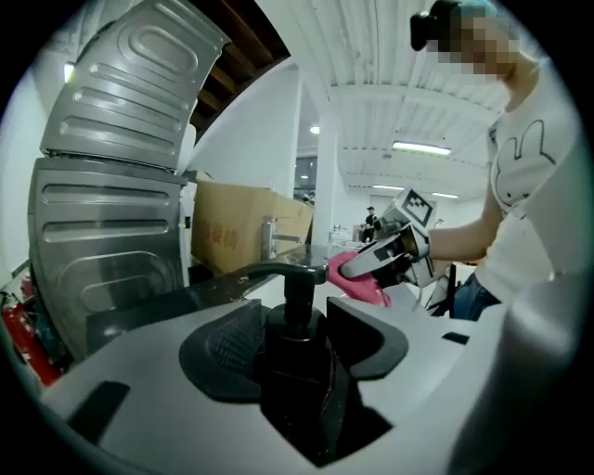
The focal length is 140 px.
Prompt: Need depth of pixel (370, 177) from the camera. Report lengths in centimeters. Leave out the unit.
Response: 420.3

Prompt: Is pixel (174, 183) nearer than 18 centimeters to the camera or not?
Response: no

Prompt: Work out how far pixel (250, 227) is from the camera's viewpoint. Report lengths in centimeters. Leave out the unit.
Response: 53.8

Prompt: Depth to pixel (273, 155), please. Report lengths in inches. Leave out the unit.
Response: 45.1

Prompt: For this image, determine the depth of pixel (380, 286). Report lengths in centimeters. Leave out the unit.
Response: 21.1

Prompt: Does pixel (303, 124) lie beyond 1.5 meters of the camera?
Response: yes

